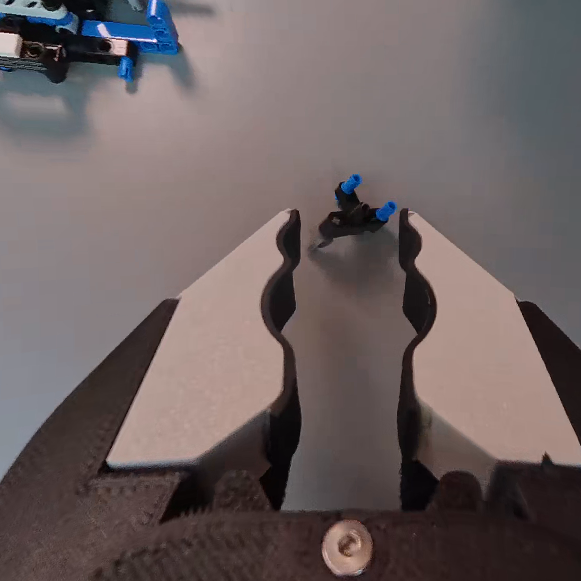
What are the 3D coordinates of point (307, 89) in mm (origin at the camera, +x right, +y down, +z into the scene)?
(9, -93, 190)

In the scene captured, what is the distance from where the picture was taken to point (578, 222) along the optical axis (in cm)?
17.9

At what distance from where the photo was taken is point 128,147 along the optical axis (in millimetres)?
189

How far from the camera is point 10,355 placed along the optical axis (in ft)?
0.589

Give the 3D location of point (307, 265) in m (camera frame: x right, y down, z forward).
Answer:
(0.008, -0.011, 0.181)

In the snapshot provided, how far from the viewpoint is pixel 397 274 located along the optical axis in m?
0.179

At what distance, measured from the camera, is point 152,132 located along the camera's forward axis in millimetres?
189

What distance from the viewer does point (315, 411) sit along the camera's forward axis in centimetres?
17.4

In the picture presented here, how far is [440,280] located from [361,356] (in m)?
0.085

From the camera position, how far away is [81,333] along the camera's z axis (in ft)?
0.591

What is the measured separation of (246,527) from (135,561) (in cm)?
1.2

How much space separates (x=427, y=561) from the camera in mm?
50

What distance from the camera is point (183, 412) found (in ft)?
0.246

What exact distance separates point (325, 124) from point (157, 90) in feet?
0.245

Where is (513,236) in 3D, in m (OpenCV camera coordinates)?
(0.101, -0.025, 0.179)

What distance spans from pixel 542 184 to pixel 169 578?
201mm
